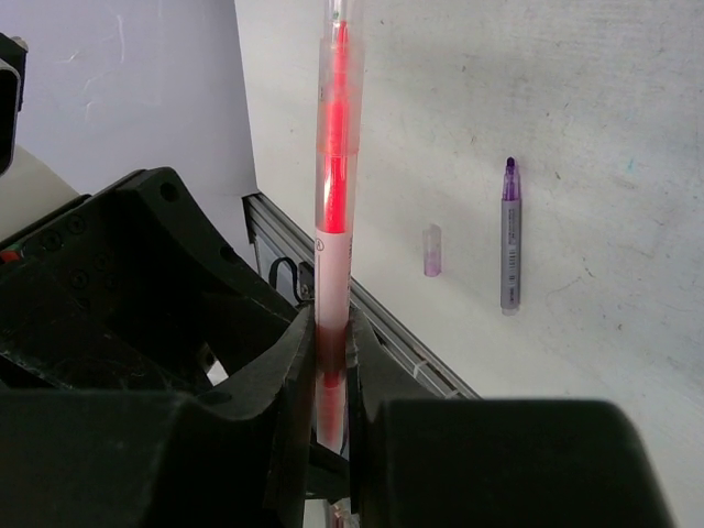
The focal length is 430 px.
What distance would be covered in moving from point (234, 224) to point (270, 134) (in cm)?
24.0

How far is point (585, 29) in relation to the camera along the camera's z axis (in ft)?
0.673

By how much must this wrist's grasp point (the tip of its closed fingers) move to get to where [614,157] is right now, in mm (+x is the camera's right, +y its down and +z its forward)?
(136, -72, 62)

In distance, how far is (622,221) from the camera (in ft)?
0.712

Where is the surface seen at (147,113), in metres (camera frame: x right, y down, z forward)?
(-0.299, -0.229, 0.626)

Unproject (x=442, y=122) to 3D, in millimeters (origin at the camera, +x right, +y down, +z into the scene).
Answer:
(64, -105, 306)

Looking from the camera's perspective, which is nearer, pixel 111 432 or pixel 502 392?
pixel 111 432

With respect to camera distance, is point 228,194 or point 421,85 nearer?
point 421,85

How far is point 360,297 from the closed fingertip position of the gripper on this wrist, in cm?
35.8

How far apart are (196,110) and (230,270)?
58.1 centimetres

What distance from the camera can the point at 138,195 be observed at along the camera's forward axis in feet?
0.497

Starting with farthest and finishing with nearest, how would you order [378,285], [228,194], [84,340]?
[228,194], [378,285], [84,340]

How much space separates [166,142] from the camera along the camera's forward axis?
658 mm

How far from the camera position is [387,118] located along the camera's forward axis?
36.0 cm

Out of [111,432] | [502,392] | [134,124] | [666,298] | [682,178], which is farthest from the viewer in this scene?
[134,124]

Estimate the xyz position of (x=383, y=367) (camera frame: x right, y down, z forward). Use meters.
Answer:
(0.007, 0.021, 0.093)

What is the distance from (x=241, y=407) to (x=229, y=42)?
693mm

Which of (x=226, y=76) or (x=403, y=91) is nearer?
(x=403, y=91)

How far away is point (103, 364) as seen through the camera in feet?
0.402

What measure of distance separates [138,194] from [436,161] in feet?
0.748

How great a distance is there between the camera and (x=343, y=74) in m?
0.107

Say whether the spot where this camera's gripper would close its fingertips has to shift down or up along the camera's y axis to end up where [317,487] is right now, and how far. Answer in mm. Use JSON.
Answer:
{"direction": "down", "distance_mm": 53}

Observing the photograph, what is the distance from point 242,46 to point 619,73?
0.531m

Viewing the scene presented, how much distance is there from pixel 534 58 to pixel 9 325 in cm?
25.8

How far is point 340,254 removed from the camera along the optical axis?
0.372 feet

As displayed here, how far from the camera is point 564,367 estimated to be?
0.276 metres

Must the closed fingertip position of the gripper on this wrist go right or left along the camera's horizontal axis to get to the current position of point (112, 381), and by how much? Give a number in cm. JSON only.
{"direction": "left", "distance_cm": 6.2}
